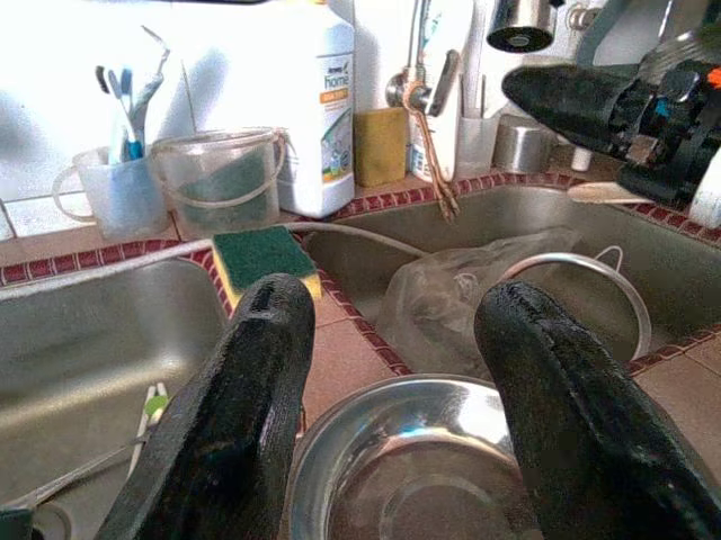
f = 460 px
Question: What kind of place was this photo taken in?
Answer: It shows a kitchen counter with two metal sink basins and a tiled wall behind.

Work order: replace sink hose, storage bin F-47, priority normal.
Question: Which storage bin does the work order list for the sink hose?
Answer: Bin F-47

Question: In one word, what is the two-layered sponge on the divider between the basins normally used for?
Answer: Cleaning

Question: So which is further, the spot at pixel 563,218 or the bowl located at 417,473?
Answer: the spot at pixel 563,218

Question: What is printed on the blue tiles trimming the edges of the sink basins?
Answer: The trim tiles are red, not blue.

